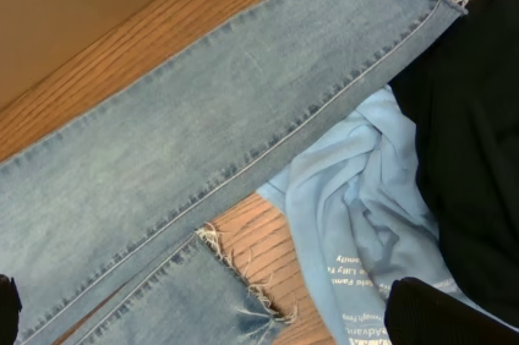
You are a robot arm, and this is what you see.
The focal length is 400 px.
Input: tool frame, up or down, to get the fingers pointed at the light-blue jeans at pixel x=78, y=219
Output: down
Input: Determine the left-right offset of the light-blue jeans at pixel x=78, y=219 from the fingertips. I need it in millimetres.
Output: 138 to the left
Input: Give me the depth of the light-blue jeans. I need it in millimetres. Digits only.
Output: 438
